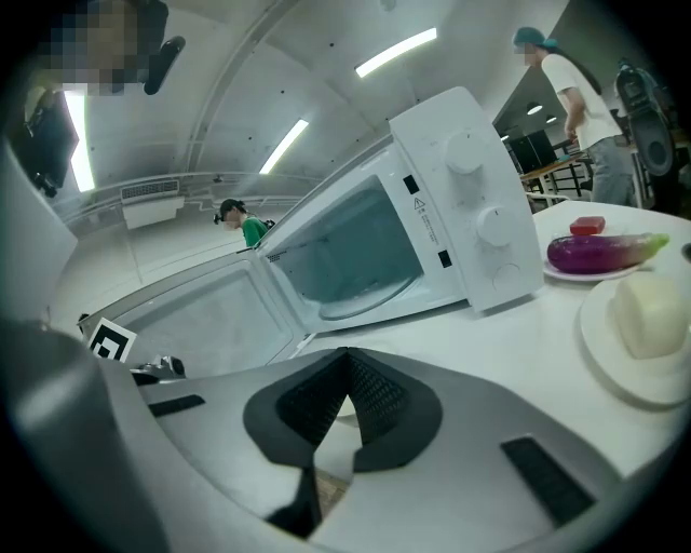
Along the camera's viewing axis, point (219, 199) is 94.6 inches out.
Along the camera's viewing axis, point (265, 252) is 12.8 inches out.
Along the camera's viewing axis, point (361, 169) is 7.6 inches out.
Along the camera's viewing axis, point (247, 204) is 120.2 inches out.
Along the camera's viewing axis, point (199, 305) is 8.3 inches out.
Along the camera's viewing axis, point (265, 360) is 10.5 inches out.
